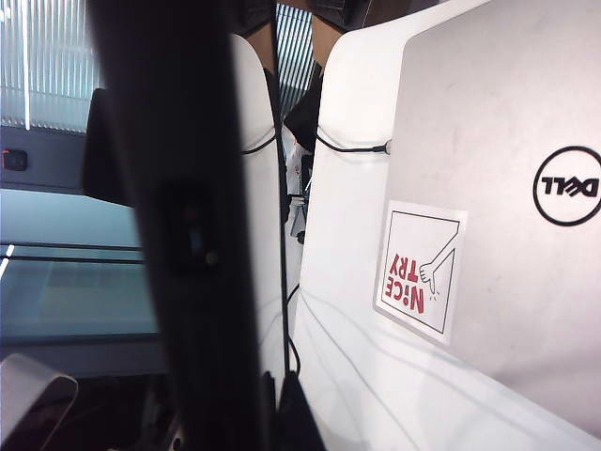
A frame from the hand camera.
Question: Roughly how far is the point at (558, 248) from the point at (416, 332) in the actual scene? Use a full sentence.
Answer: The distance separating the point at (558, 248) and the point at (416, 332) is roughly 0.127 m.

Question: Where along the depth axis is the point at (7, 399), counting from the camera? Use a full sentence.
Answer: The z-distance from the camera to the point at (7, 399) is 0.147 m.

Question: The point at (550, 201) — depth? Use a full sentence.
Answer: The distance from the camera to the point at (550, 201) is 0.223 m.

Question: hey which is further back, the point at (556, 434) or the point at (55, 238)
Use a full sentence.
Answer: Of the two, the point at (556, 434) and the point at (55, 238), the farther is the point at (55, 238).

